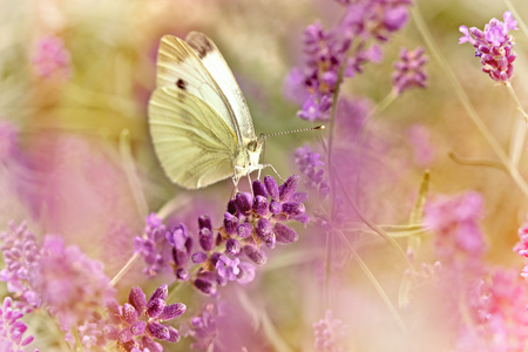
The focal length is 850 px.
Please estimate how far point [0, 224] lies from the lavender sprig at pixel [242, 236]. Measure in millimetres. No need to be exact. 92
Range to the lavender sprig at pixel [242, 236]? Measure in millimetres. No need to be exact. 163
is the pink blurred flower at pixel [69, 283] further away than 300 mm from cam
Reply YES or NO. NO
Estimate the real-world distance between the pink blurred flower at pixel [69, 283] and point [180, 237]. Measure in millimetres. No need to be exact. 24
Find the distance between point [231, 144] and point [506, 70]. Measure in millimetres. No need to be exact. 72
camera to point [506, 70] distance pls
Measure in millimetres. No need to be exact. 167
